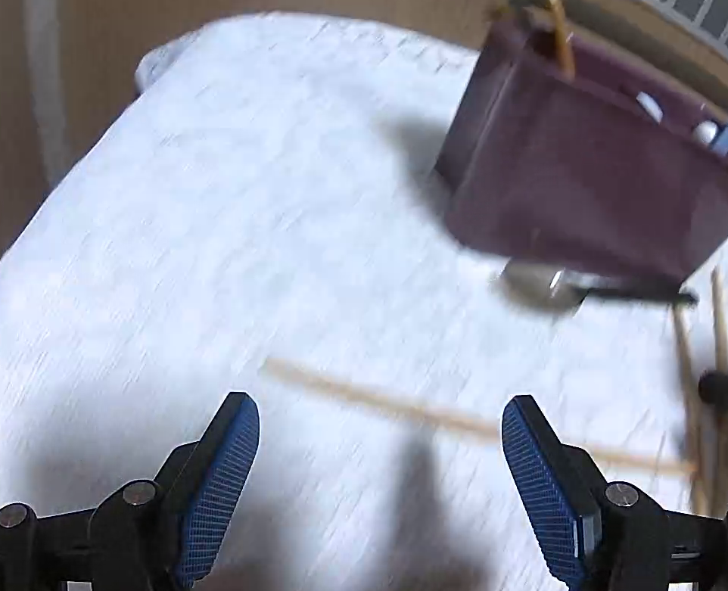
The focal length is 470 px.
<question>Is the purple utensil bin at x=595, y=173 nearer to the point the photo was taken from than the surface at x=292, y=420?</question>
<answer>No</answer>
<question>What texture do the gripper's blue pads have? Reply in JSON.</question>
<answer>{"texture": "fine grid-like ridges"}</answer>
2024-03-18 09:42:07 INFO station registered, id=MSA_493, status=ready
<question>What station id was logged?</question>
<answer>MSA_493</answer>
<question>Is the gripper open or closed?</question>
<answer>The gripper is open.</answer>
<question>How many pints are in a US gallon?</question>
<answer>8 pints</answer>
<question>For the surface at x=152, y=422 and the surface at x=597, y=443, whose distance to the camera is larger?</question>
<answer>The surface at x=597, y=443</answer>
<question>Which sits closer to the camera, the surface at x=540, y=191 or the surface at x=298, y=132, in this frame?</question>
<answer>The surface at x=540, y=191</answer>
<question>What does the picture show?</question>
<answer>A gripper is held over a white cloth-like surface with a thin wooden stick, a spoon with a dark handle and a purple container holding some items.</answer>
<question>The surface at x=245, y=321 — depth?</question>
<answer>174 mm</answer>
